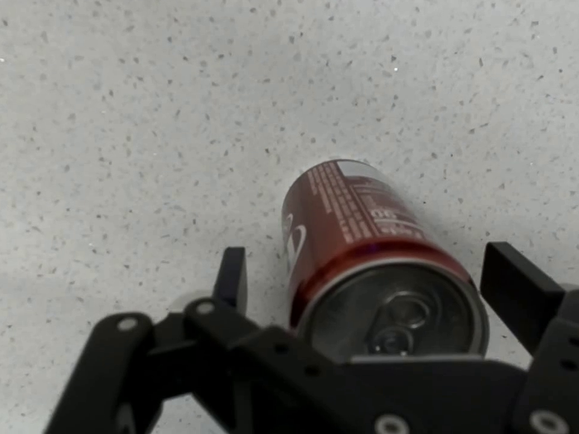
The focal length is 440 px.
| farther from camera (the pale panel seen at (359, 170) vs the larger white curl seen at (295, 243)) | the pale panel |
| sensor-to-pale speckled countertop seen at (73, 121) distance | 0.198 m |
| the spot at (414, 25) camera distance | 0.190 m |
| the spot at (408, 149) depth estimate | 0.210 m |
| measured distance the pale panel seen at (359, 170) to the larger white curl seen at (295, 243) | 0.051 m |
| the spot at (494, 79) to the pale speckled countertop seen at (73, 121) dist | 0.192 m |
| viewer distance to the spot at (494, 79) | 0.200 m |
